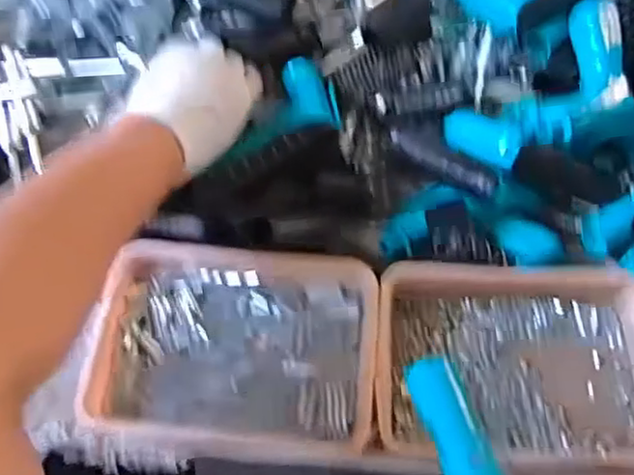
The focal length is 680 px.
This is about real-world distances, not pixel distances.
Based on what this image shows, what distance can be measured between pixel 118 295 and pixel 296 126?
189 mm

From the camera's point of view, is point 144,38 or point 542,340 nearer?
point 542,340

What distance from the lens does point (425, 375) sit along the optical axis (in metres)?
0.382

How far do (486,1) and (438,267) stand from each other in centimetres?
25.5

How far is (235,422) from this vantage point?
49.7 cm

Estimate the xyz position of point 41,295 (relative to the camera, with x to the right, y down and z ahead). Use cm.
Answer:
(-14.2, 3.0, 35.7)

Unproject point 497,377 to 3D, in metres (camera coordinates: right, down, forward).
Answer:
(0.135, 0.105, 0.510)

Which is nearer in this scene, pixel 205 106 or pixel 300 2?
pixel 205 106

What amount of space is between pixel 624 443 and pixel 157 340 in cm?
34.6

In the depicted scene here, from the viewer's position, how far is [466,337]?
0.524 m

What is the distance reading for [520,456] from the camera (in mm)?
478

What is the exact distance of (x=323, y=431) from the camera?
0.493 meters

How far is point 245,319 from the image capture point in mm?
531

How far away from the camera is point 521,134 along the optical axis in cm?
52.9

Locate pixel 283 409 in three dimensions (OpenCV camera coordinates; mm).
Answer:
(-24, 125, 499)

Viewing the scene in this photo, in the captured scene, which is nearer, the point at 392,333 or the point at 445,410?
the point at 445,410

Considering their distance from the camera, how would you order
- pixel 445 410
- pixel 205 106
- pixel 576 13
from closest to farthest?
pixel 445 410 < pixel 205 106 < pixel 576 13

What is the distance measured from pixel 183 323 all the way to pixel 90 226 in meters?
0.143

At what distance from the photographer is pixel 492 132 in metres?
0.526

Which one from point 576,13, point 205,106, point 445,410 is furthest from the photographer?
point 576,13

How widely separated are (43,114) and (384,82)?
0.307m

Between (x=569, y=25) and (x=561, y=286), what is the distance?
22.7cm

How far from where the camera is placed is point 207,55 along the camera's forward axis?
51.9cm
